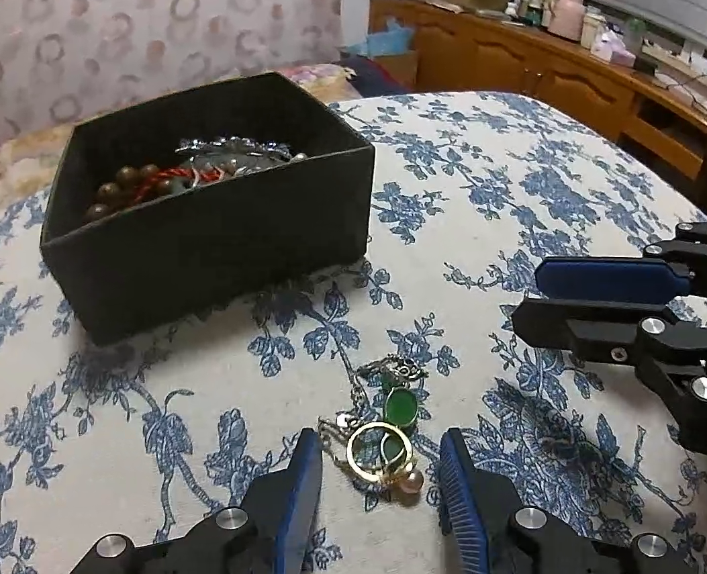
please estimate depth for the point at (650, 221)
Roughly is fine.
243 mm.
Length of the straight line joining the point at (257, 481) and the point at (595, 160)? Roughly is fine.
353 mm.
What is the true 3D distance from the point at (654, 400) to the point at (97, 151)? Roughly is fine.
312 mm.
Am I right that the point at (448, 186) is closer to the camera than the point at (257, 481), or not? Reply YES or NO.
NO.
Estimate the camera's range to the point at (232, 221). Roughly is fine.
143 mm.
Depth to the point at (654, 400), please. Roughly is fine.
139 mm.
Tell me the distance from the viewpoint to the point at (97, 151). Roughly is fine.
197 mm.
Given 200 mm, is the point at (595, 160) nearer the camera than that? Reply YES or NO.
NO.
